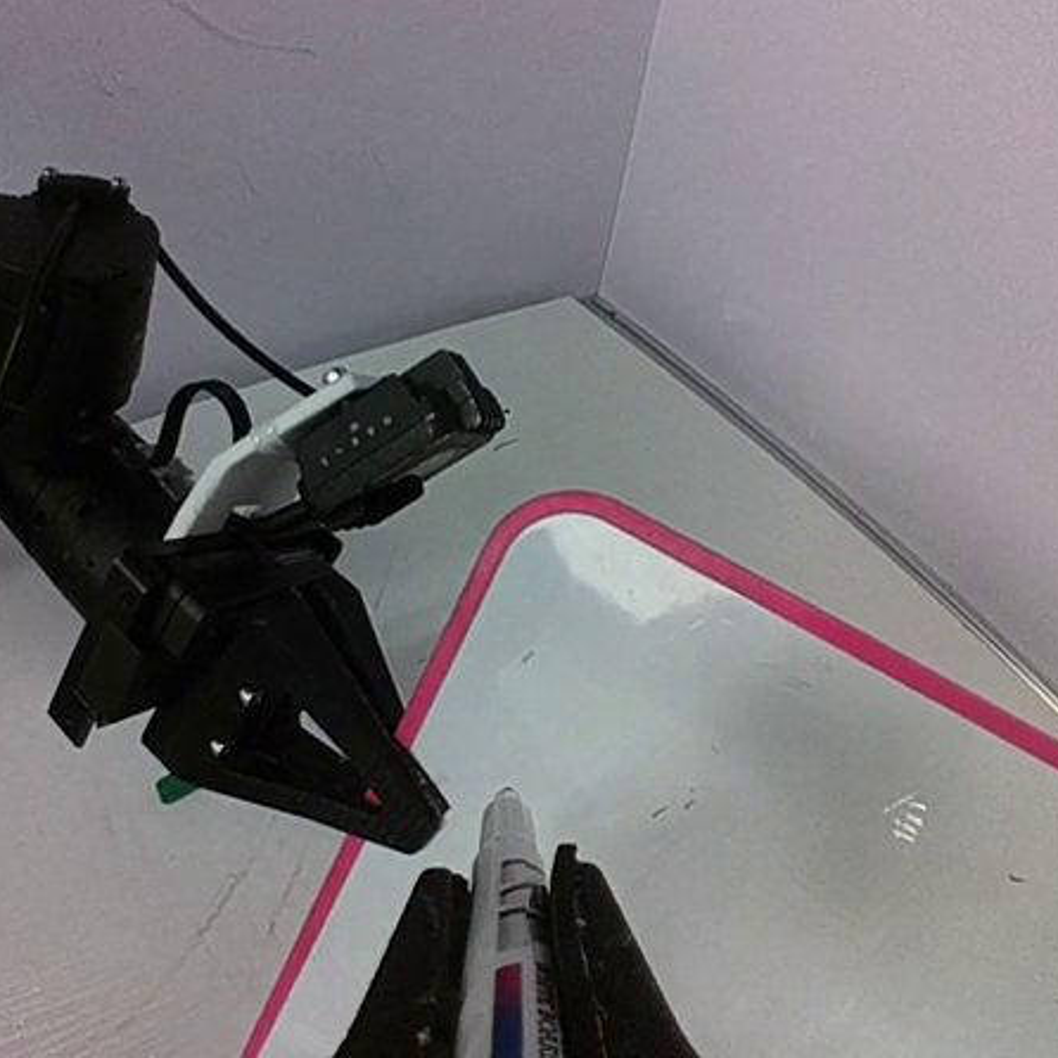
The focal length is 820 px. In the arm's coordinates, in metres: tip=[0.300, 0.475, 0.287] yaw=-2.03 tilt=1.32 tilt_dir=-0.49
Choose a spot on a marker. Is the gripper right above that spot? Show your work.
Marker: pixel (508, 1011)
Spot straight below the gripper: (523, 899)
Offset right in the image ≈ -0.005 m
Offset up in the image ≈ -0.020 m
Image right, in the arm's axes = (cos(yaw), sin(yaw)) = (cos(-2.03), sin(-2.03)) = (-0.443, -0.896)
Image up, in the arm's axes = (-sin(yaw), cos(yaw)) = (0.896, -0.443)
Move = offset right × image right + offset up × image up = -0.005 × (-0.443, -0.896) + (-0.020) × (0.896, -0.443) = (-0.016, 0.013) m
New position = tip + move = (0.300, 0.475) + (-0.016, 0.013) = (0.284, 0.488) m
Distance to move = √((-0.016)² + 0.013²) = 0.021 m
Lined up (within 0.02 m)? 0.021 ≥ 0.02, so no
